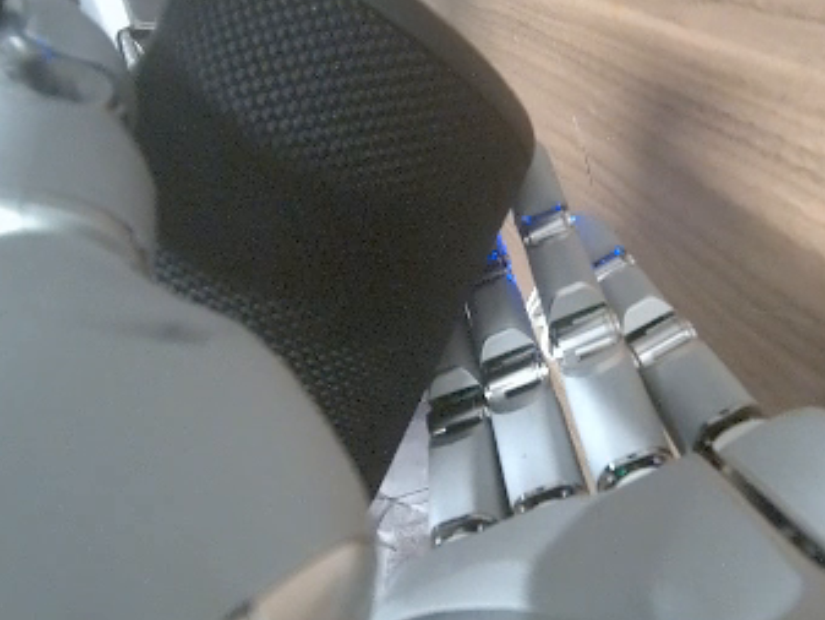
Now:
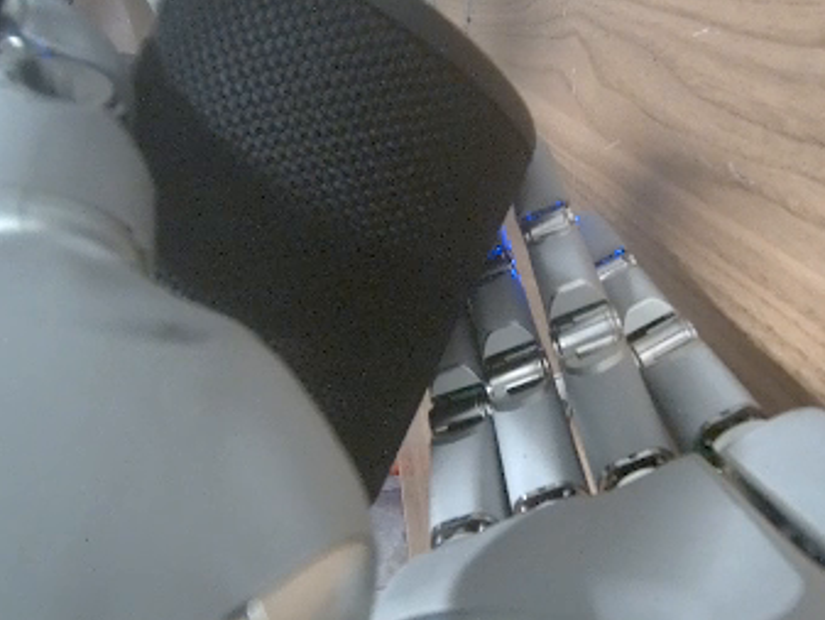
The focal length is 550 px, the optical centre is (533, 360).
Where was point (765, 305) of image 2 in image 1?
[744, 107]
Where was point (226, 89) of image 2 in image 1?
moved
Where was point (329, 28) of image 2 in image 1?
moved
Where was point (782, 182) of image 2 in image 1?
out of view
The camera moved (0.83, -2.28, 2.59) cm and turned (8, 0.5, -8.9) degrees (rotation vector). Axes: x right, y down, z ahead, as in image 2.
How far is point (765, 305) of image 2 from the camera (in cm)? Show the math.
Match in image 1: (744, 107)
Lens distortion: small, but non-square pixels can throw off triangulation
Estimated depth ~ 15.2 cm
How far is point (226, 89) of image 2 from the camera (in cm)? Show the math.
Match in image 1: it moved, so can't triangulate
Estimated depth ~ 8.2 cm
